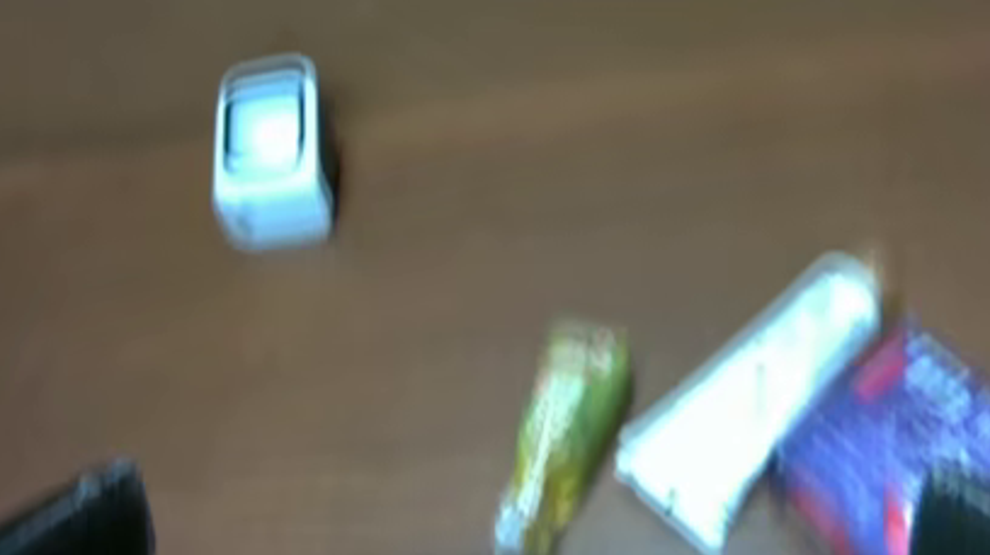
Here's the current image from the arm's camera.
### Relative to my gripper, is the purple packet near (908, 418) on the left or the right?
right

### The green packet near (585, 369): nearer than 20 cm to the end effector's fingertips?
no

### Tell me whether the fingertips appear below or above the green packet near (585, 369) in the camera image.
below

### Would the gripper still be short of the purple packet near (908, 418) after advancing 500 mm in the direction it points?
no

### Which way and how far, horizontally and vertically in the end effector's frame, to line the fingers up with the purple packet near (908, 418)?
20.7 cm to the right, 20.7 cm down

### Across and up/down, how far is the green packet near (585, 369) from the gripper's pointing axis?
3.4 cm to the right, 21.9 cm down

